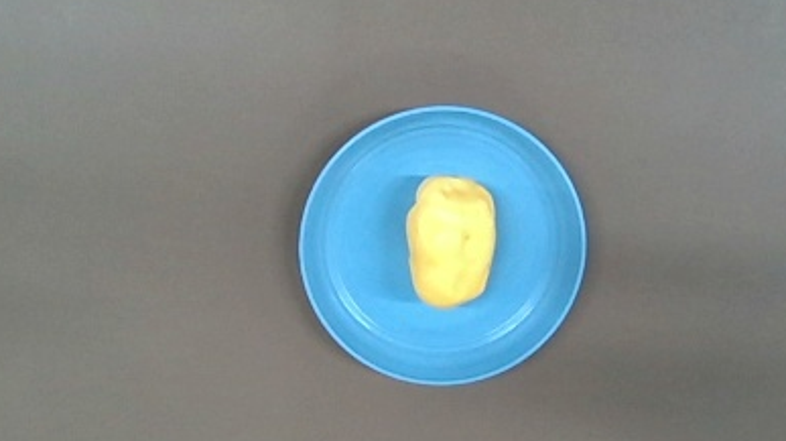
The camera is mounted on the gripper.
> Would a negative result for the width of the lumpy yellow potato minus the width of the blue plate at x=364, y=299 indicate a calculation mistake?
[a] yes
[b] no
[b] no
> Suppose the robot's fingers can barely span the blue plate at x=364, y=299. Would they span the lumpy yellow potato?
[a] yes
[b] no
[a] yes
